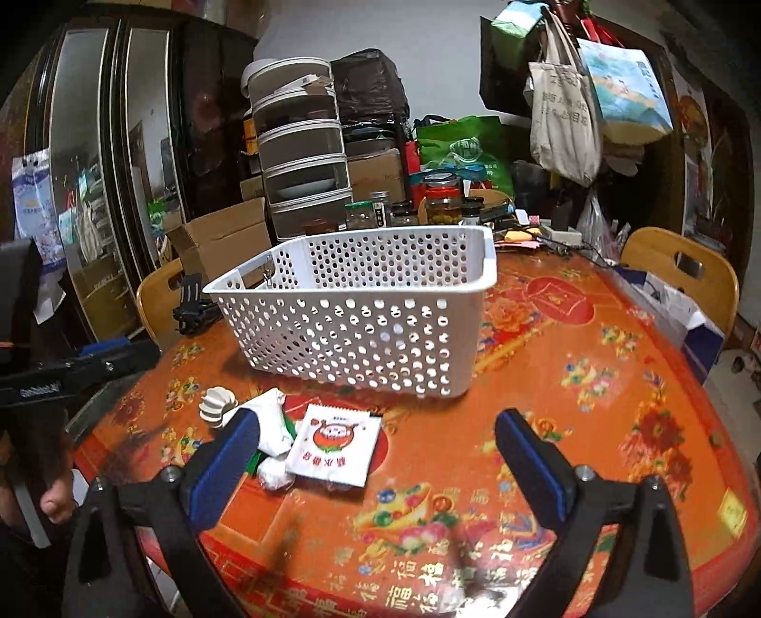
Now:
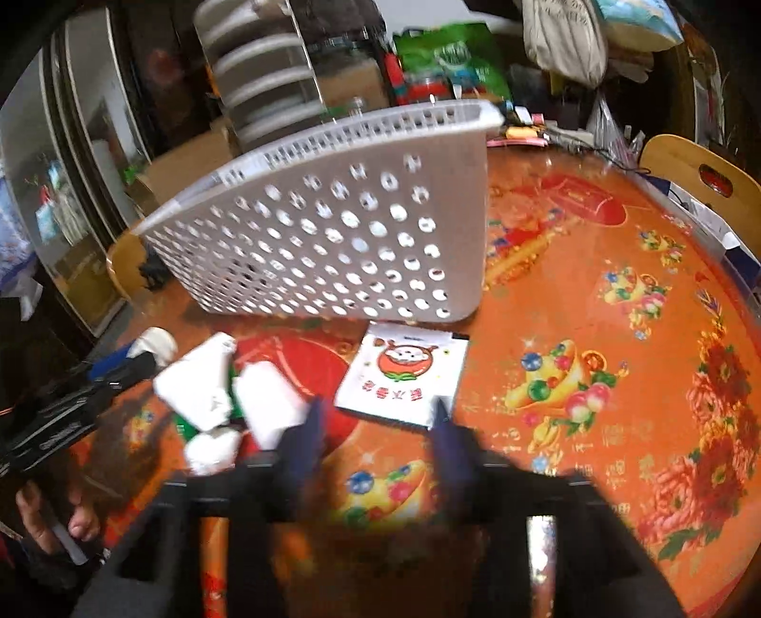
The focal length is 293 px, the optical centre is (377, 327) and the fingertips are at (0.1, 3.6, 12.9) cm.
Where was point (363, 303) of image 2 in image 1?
[392, 381]
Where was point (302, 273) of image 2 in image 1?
[354, 355]
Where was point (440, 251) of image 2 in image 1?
[449, 353]
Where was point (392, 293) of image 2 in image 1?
[414, 376]
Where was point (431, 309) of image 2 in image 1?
[437, 388]
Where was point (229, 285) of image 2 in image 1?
[287, 352]
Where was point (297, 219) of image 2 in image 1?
[362, 323]
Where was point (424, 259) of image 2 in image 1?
[438, 357]
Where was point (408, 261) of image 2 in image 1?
[428, 358]
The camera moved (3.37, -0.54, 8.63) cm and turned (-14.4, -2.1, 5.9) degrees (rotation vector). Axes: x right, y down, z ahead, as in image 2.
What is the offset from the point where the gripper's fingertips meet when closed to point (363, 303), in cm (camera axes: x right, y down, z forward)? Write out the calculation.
Match in image 1: (392, 381)
Lens distortion: small
With the camera's turn undone = (392, 381) rotated by (14.4, 2.1, -5.9) degrees = (404, 305)
Parallax in x = 404 - 363 = 41 px
Pixels from centre = 404 - 377 = 27 px
Depth = (focal length * move right - pixels from centre * move ahead) / parallax = (293 * 3.37 - 27 * 8.63) / 41 = (987.41 - 233.01) / 41 = 754.4 / 41 = 18.4 cm
Right of the camera = (x - centre x) * depth / focal length = (363 - 377) * 18.4 / 293 = -0.9 cm
Down from the camera = (y - centre y) * depth / focal length = (303 - 327) * 18.4 / 293 = -1.5 cm
Offset = (right, down, depth) - fingertips = (-0.9, -1.5, 18.4) - (0.1, 3.6, 12.9) = (-1.0, -5.1, 5.5) cm
Would the fingertips close on that exact spot? no
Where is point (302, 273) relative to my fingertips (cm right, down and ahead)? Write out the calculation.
Match in image 1: (354, 355)
Lens distortion: small
With the camera's turn undone = (354, 355) rotated by (14.4, 2.1, -5.9) degrees = (364, 283)
Parallax in x = 364 - 302 = 62 px
Pixels from centre = 364 - 377 = -13 px
Depth = (focal length * move right - pixels from centre * move ahead) / parallax = (293 * 3.37 - (-13) * 8.63) / 62 = (987.41 - (-112.19)) / 62 = 1099.6 / 62 = 17.7 cm
Right of the camera ~ -4.7 cm
Down from the camera ~ -3.4 cm
Offset = (right, down, depth) - fingertips = (-4.7, -3.4, 17.7) - (0.1, 3.6, 12.9) = (-4.8, -7.0, 4.8) cm
Would the fingertips close on that exact spot? no
